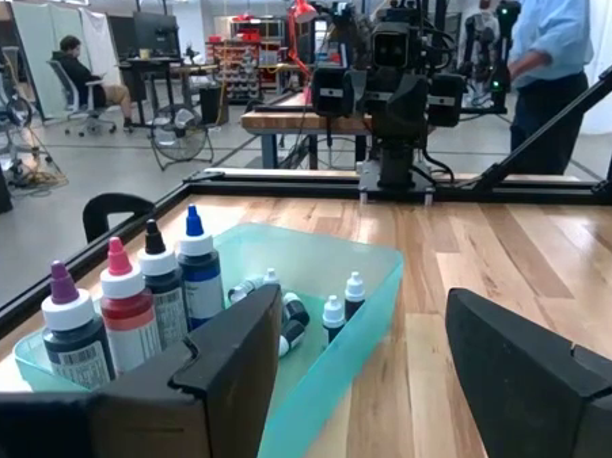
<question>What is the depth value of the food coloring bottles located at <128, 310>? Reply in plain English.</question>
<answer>Roughly 307 millimeters from the viewpoint.</answer>
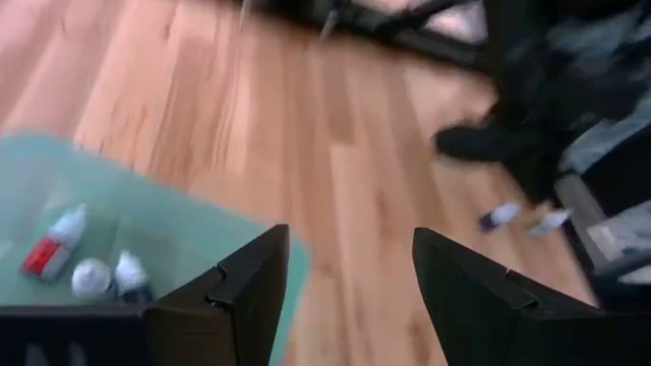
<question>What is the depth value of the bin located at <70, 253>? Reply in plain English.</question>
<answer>Roughly 219 millimeters from the viewpoint.</answer>
